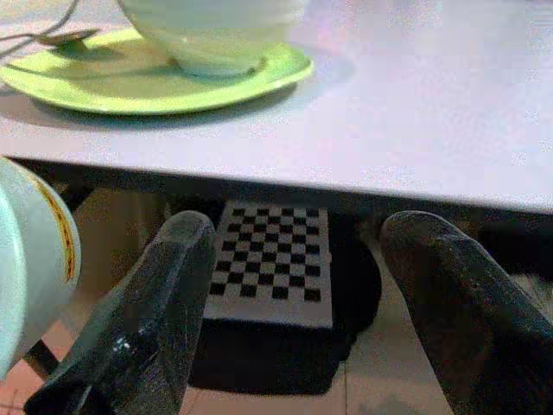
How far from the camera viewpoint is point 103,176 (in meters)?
0.224

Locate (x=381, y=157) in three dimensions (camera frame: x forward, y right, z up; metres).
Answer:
(0.222, 0.069, 0.029)

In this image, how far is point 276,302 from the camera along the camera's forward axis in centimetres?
68.9

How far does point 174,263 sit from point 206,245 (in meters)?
0.019

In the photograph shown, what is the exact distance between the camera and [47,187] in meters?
0.176

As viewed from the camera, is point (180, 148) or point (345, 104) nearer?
point (180, 148)

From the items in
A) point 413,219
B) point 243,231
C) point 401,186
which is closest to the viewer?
point 413,219

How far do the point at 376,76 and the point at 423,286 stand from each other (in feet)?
0.981

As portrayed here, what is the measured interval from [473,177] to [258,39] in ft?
0.600

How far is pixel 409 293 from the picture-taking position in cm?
8.9

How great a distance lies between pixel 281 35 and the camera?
10.92 inches

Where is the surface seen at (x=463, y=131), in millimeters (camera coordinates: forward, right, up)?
(246, 136, 51)

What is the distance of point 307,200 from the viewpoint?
208 millimetres

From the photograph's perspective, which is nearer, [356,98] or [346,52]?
[356,98]

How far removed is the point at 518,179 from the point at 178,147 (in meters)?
0.213

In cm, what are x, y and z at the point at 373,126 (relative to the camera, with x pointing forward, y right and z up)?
(25.5, 7.4, 5.6)

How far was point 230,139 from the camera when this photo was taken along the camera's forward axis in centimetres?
24.3

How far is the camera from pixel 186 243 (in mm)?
78

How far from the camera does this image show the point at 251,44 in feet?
0.885

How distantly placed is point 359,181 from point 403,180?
26mm

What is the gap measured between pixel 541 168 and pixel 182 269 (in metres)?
0.231

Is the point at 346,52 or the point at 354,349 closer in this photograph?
the point at 346,52

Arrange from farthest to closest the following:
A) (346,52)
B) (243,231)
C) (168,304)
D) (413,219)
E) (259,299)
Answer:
(243,231)
(259,299)
(346,52)
(413,219)
(168,304)
